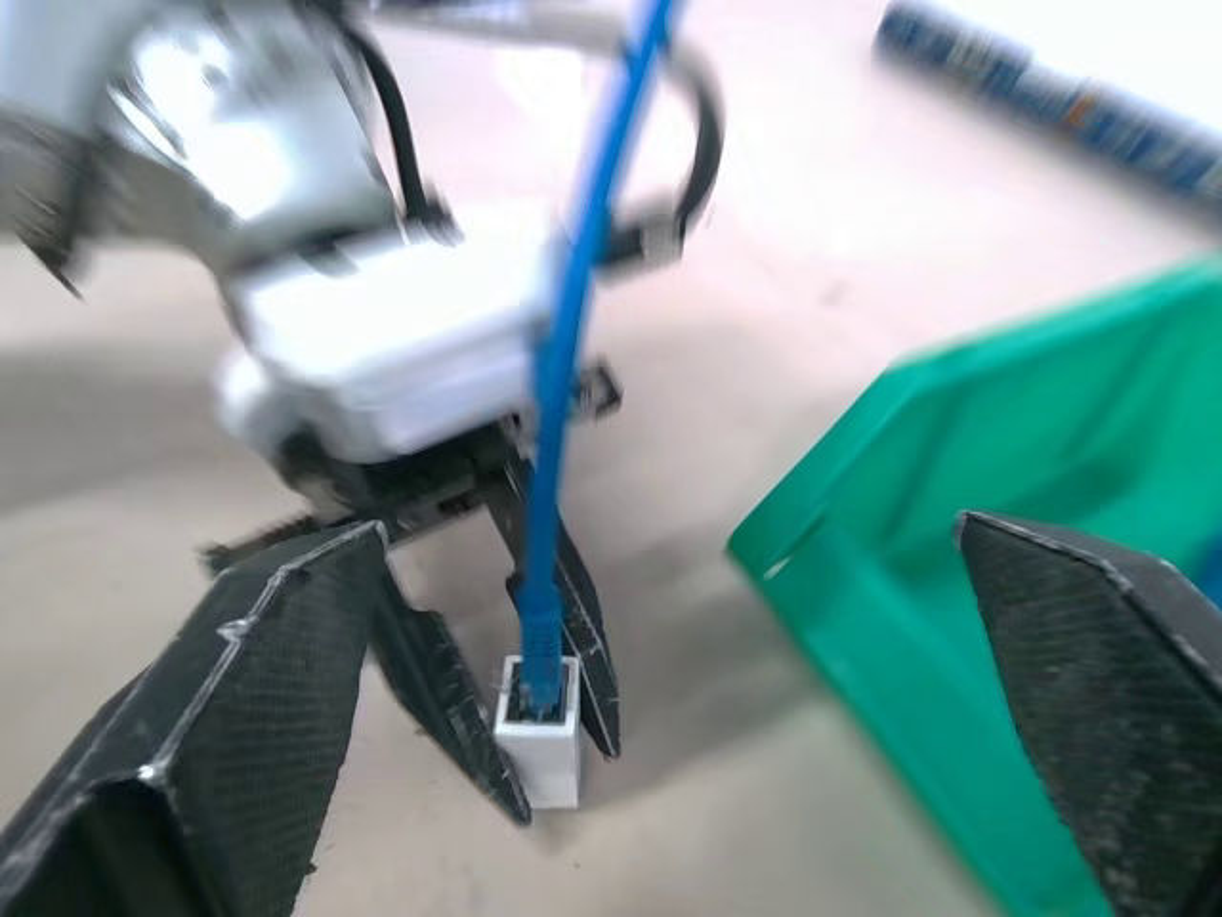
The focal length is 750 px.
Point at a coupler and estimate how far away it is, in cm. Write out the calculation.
Location: (537, 744)
Edge pixels: (493, 732), (577, 732)
Apparent size = 577 − 493 = 84 px
True size ≈ 1.7 cm
Depth = focal length × true size ÷ apparent size = 750 × 1.7 ÷ 84 = 15.2 cm
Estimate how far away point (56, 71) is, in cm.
15.1
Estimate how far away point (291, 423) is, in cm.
14.7
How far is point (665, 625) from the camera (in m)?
0.22
